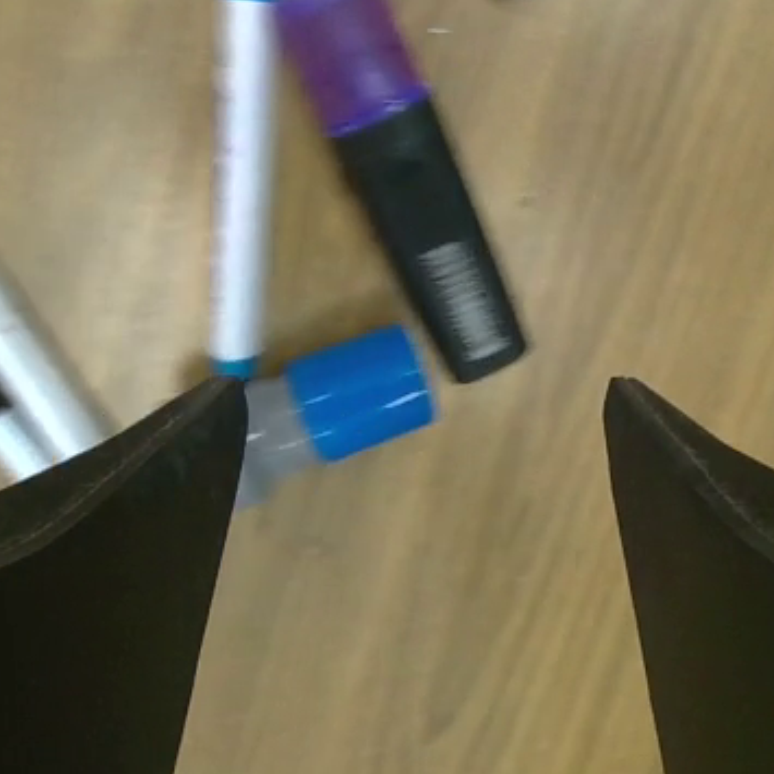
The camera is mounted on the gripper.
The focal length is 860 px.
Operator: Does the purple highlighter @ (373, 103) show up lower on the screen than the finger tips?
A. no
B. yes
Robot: A. no
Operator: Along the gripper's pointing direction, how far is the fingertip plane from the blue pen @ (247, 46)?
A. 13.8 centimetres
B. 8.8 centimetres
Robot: B. 8.8 centimetres
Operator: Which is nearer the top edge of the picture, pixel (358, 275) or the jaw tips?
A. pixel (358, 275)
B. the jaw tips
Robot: A. pixel (358, 275)
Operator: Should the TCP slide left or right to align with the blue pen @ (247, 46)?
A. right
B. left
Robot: B. left
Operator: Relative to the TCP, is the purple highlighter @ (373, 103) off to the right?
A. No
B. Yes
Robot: A. No
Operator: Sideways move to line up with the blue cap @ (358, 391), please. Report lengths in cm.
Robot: 1.8 centimetres left
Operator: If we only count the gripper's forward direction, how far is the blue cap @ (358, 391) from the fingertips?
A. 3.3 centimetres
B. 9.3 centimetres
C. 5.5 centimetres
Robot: A. 3.3 centimetres
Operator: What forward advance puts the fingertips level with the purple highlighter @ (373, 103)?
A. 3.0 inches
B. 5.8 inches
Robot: A. 3.0 inches
